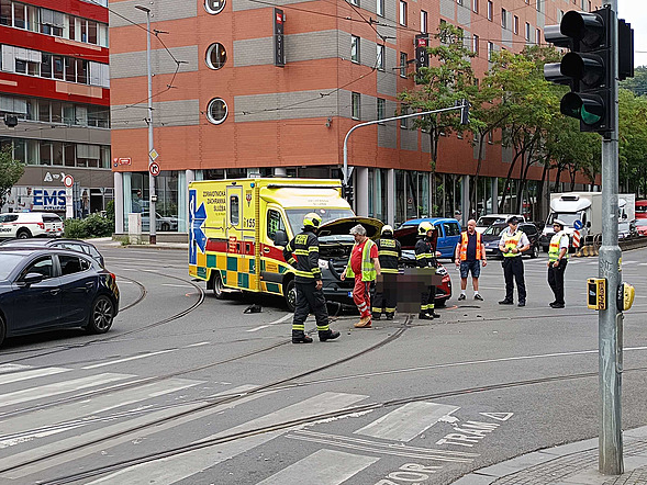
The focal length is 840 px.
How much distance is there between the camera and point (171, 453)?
6.99 meters

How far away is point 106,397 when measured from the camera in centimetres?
922

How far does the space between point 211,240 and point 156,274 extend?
8514 millimetres

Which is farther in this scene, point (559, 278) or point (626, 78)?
point (559, 278)

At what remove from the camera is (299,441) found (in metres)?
7.32

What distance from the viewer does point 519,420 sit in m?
8.08

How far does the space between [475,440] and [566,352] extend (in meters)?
5.07

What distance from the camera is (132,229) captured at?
48.7 meters

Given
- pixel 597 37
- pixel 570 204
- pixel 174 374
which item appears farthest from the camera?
pixel 570 204

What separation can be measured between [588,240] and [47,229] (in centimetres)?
3109

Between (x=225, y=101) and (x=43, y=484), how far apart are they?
40.6 m

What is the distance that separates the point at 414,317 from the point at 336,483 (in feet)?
33.9

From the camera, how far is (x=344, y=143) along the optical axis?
1580 inches

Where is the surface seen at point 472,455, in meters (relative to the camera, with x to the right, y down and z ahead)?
(1.24, 1.77, 6.94)

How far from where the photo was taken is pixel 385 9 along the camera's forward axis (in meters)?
46.2

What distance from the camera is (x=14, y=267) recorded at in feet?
43.1

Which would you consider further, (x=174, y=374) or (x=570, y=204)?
(x=570, y=204)

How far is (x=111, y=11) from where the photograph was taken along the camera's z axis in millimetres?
49133

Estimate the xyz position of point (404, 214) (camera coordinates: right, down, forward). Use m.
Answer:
(4.83, -1.67, 49.90)

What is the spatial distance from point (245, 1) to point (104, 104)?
33386 millimetres

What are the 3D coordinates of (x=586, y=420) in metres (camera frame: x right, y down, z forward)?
(2.53, 1.72, 8.08)

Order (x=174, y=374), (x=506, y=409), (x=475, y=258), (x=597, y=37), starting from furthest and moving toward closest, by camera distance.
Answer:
1. (x=475, y=258)
2. (x=174, y=374)
3. (x=506, y=409)
4. (x=597, y=37)

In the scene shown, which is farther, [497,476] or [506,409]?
[506,409]
